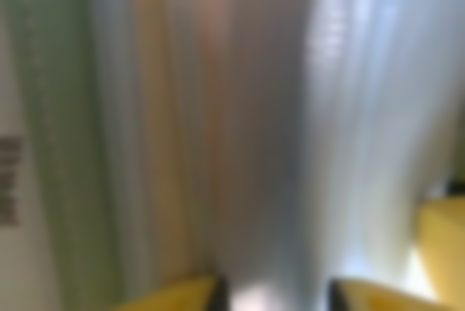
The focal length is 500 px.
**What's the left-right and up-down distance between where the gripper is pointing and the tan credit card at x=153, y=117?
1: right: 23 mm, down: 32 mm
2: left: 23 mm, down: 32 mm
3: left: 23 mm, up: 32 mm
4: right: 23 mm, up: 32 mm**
3

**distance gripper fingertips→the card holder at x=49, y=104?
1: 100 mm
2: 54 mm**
2

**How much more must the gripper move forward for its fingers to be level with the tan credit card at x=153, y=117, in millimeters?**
13 mm

